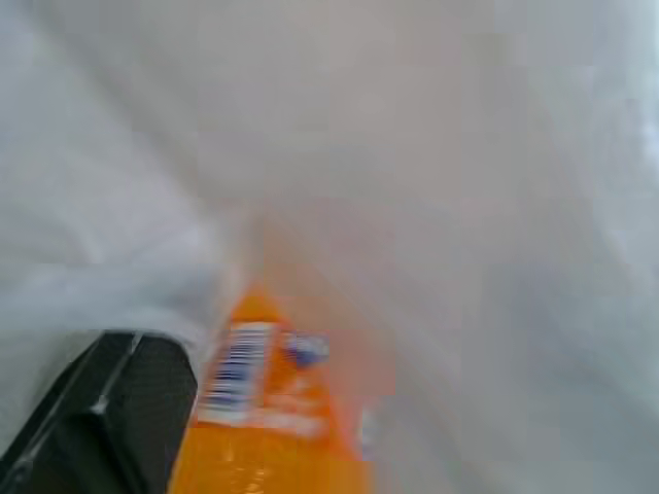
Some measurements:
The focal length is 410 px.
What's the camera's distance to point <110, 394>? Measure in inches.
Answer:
2.5 inches.
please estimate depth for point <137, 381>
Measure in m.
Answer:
0.068 metres.
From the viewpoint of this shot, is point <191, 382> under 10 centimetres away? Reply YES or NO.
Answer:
YES.
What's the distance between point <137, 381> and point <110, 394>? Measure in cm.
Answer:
0.6 centimetres.
